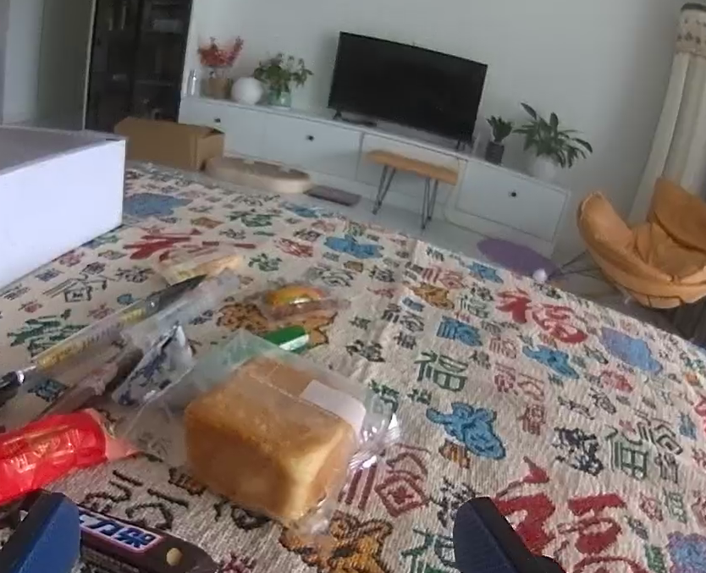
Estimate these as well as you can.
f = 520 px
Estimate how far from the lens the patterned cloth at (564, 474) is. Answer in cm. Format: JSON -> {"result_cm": 32.4}
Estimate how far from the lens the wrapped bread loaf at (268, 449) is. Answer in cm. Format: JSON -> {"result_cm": 22.1}
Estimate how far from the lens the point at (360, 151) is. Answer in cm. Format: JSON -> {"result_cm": 287.9}
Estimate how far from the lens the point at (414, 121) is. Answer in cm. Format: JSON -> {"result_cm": 290.6}
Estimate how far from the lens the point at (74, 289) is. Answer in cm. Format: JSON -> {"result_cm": 39.3}
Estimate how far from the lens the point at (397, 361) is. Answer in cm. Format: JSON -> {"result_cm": 40.6}
